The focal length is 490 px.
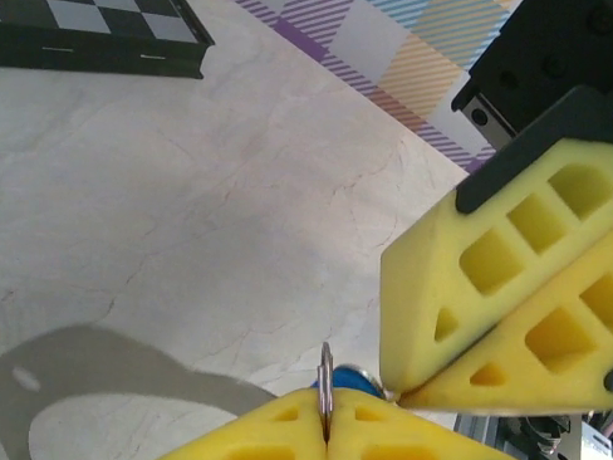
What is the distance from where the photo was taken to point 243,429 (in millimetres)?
75

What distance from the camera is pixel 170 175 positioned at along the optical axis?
0.398 metres

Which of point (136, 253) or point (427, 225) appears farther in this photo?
point (136, 253)

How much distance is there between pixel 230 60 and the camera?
1.803ft

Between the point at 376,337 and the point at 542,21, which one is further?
the point at 376,337

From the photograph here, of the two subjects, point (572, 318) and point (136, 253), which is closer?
point (572, 318)

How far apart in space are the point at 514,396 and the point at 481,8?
62.2 centimetres

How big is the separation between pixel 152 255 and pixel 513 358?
28.9cm

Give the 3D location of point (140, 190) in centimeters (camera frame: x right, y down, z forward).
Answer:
(-12.4, -3.0, 37.3)

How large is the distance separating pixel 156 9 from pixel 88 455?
1.298ft

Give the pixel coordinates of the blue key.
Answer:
(357,377)

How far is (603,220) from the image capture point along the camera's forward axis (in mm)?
92

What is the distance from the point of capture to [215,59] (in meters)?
0.538

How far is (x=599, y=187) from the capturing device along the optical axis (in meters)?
0.096

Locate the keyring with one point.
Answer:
(325, 378)

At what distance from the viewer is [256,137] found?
48.0 centimetres

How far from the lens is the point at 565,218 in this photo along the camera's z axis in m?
0.093

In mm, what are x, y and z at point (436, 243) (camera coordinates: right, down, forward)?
(25, 2, 92)

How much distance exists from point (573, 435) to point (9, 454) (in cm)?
39.2
